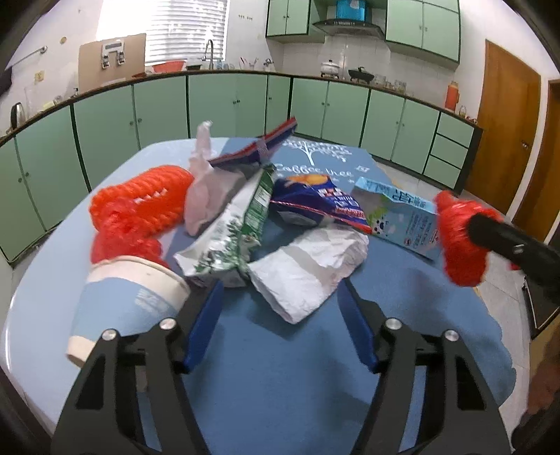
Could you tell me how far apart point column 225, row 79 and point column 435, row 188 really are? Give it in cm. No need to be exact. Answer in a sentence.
In the real scene, point column 225, row 79 and point column 435, row 188 are separated by 221 cm, point to point.
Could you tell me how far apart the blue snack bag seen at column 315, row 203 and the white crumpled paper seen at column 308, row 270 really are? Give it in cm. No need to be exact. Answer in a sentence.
In the real scene, the blue snack bag seen at column 315, row 203 and the white crumpled paper seen at column 308, row 270 are separated by 6 cm, point to point.
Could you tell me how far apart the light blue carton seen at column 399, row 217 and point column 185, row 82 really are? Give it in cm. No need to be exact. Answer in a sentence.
In the real scene, the light blue carton seen at column 399, row 217 and point column 185, row 82 are separated by 170 cm, point to point.
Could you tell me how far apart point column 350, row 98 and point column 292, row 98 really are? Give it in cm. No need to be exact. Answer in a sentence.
In the real scene, point column 350, row 98 and point column 292, row 98 are separated by 73 cm, point to point.
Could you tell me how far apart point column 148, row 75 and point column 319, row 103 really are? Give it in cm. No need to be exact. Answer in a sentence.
In the real scene, point column 148, row 75 and point column 319, row 103 are separated by 179 cm, point to point.
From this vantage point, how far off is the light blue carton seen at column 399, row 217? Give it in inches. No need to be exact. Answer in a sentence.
The camera sees the light blue carton seen at column 399, row 217 at a depth of 8 in.
